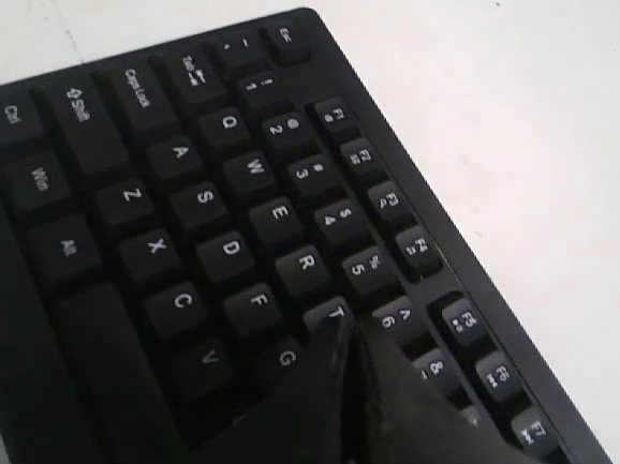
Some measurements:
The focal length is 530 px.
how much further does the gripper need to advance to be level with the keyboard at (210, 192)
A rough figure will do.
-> 2 inches.
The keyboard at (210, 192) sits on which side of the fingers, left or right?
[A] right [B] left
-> B
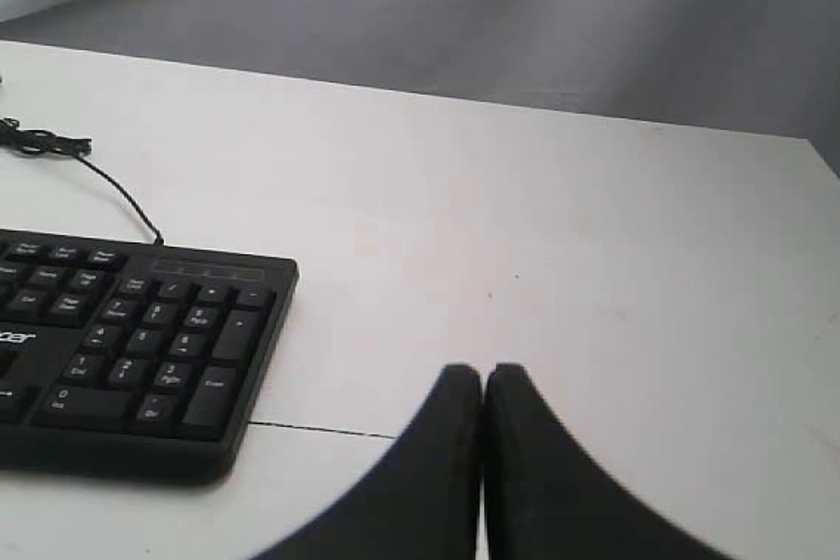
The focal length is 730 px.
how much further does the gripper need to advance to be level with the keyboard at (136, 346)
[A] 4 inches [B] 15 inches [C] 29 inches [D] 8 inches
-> D
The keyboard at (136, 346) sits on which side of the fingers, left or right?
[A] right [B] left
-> B
